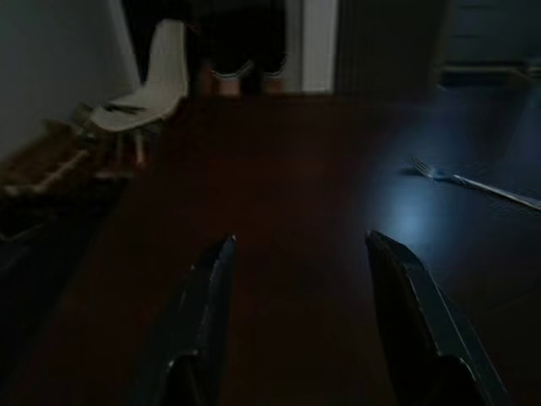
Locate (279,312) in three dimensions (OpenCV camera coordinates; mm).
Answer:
(3, 70, 221)

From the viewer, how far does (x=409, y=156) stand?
41.5 centimetres

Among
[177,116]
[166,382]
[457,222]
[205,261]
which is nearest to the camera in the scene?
[166,382]

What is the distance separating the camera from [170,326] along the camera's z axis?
0.072 metres

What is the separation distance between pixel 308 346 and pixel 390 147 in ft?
1.022

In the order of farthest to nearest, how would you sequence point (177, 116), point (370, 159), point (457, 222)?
point (177, 116)
point (370, 159)
point (457, 222)

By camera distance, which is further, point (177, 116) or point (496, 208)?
point (177, 116)

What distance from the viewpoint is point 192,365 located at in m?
0.066

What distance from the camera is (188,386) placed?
0.066 metres

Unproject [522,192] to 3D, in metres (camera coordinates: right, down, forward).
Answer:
(0.248, -0.011, 0.343)

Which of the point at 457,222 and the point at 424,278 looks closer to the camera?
the point at 424,278

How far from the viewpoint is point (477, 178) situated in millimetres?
371

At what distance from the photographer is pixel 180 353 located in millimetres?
66

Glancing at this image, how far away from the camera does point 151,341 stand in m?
0.070

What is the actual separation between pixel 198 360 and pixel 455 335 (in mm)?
51

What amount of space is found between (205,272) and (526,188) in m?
0.382

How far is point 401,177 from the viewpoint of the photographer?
378mm

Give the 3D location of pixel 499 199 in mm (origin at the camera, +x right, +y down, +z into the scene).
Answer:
(219, -4, 335)

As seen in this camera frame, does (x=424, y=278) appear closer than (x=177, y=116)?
Yes

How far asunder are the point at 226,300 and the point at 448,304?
0.052 m

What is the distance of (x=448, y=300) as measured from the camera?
7.6 cm

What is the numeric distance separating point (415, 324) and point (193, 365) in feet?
0.153
